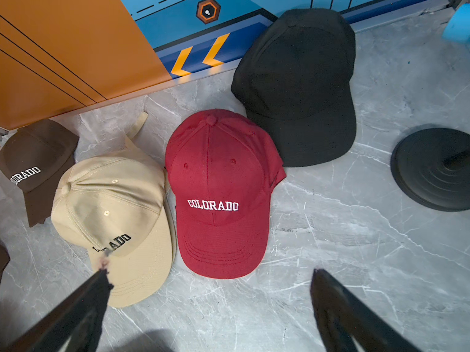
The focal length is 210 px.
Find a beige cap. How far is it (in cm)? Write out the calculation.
Location: (109, 213)
Endpoints: (83, 160), (165, 279)
Apparent span = sqrt((165 - 83)^2 + (279 - 160)^2) = 145 px
Physical span ≈ 23.4 cm
Distance = focal length * physical span / apparent span = 210 * 23.4 / 145 = 33.9 cm
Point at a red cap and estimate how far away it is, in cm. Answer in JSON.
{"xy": [223, 161], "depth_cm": 28.4}
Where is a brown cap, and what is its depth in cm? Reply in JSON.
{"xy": [35, 156], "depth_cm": 46.4}
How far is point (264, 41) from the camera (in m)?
0.336
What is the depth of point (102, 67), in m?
0.479
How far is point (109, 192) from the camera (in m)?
0.333
